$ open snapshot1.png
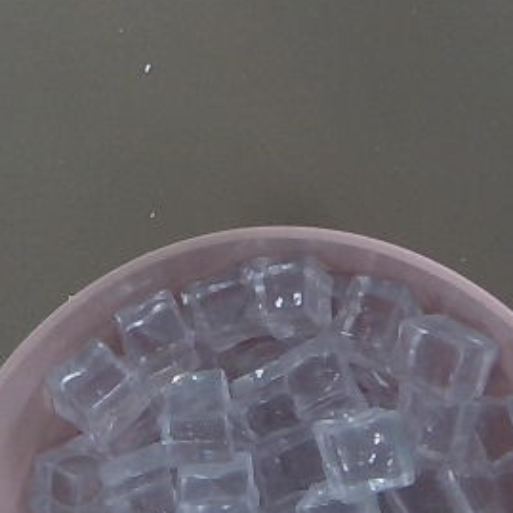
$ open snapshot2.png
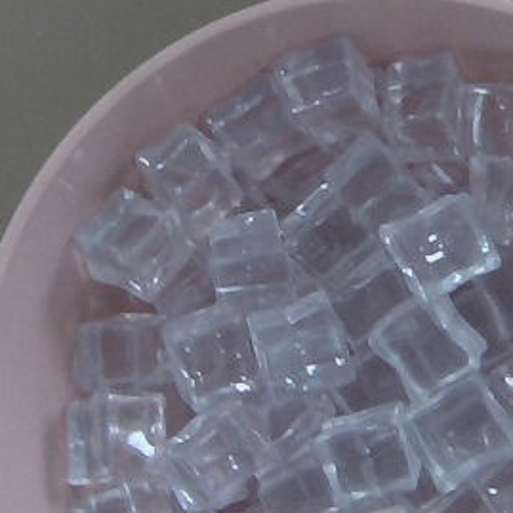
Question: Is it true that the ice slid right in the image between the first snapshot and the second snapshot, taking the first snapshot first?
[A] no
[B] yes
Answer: A

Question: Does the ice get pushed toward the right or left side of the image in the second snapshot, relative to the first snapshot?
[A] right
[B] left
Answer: B

